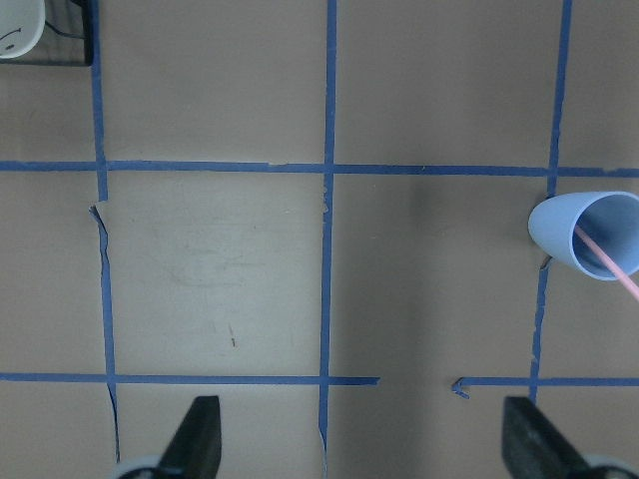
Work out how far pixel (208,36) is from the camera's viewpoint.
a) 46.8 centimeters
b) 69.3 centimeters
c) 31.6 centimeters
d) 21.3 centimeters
a) 46.8 centimeters
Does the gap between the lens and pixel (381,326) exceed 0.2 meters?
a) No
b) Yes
b) Yes
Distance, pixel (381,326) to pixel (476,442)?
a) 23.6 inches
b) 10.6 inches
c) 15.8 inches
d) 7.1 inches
d) 7.1 inches
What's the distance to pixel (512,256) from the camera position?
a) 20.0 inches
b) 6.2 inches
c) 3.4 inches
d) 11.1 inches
a) 20.0 inches
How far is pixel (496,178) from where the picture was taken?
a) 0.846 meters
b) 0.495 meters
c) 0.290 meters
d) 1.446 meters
b) 0.495 meters
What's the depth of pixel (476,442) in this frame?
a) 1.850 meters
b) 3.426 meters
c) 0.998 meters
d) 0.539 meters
d) 0.539 meters
